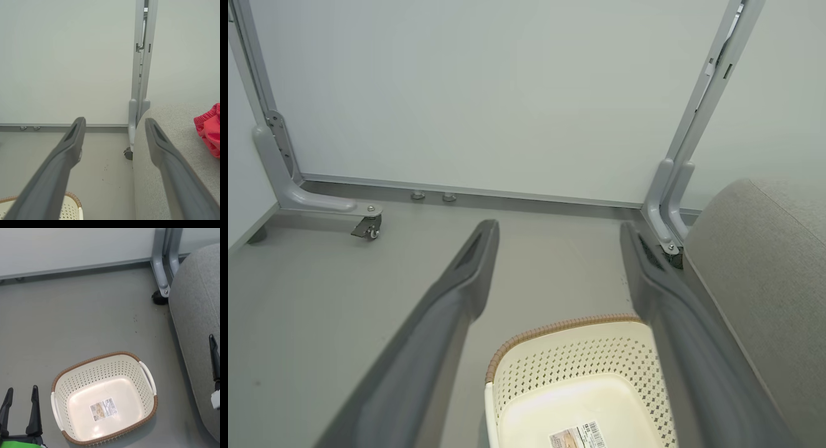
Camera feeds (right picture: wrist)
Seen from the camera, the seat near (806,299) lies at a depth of 40.3 centimetres.
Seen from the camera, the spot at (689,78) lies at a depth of 68.9 centimetres.
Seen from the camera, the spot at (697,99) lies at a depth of 72.2 centimetres.
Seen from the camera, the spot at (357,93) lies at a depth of 67.9 centimetres.
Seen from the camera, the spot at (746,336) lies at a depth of 49.4 centimetres.
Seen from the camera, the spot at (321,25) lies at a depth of 59.4 centimetres.
